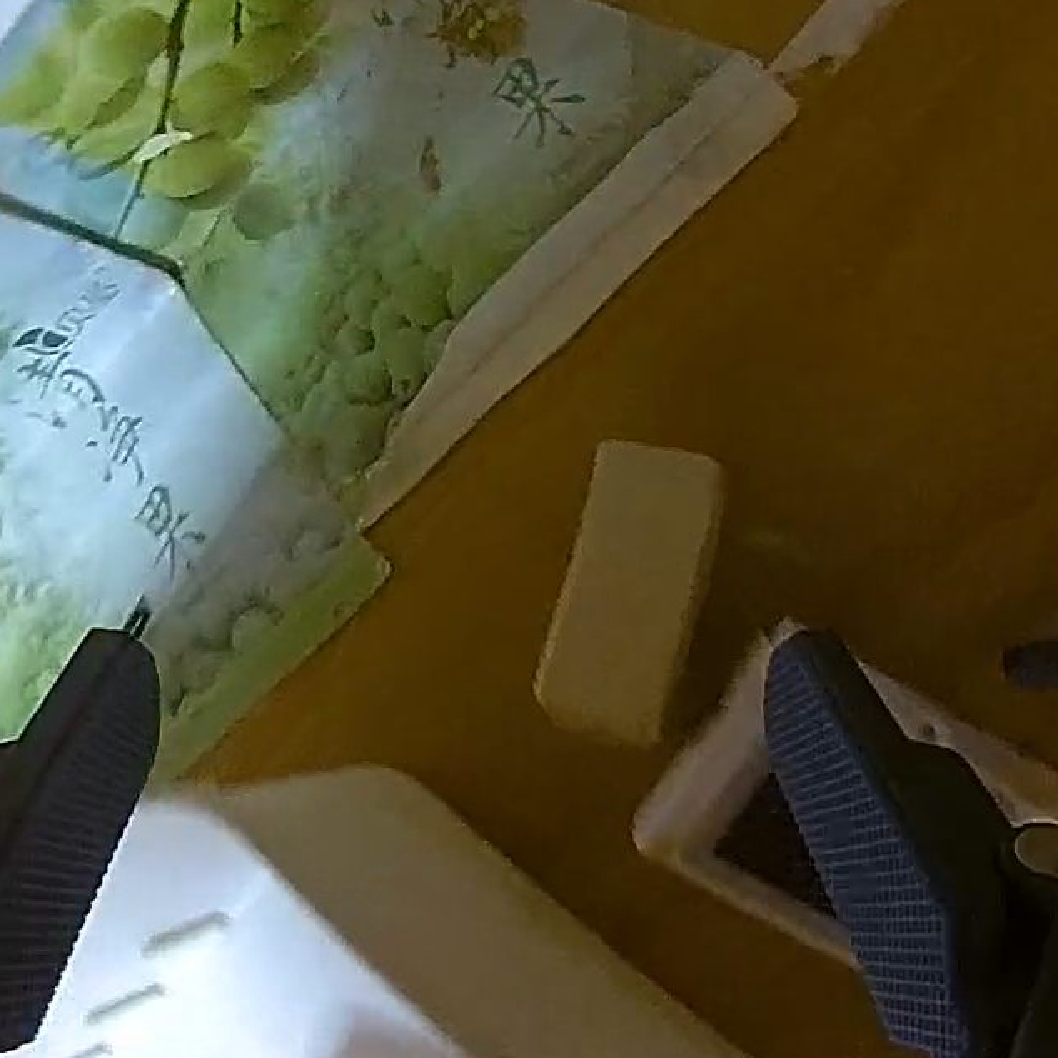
Operator: Length of the block at (611,653) (longest side) (cm)? Return JSON.
Robot: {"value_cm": 5.9}
Operator: Would the block at (611,653) make it through a 1.4 cm-wide passage? Return JSON.
Robot: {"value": false}
Operator: From where this photo was taken, how far away is the block at (611,653) (cm)? Return JSON.
Robot: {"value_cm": 18.9}
